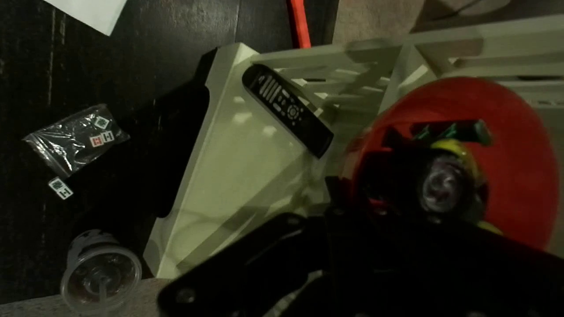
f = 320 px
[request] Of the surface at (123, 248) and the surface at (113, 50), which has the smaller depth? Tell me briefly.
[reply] It's the surface at (123, 248).
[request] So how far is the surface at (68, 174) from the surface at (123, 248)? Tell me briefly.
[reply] My estimate is 17.0 centimetres.
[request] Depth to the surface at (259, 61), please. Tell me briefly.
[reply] Depth: 55.0 centimetres.
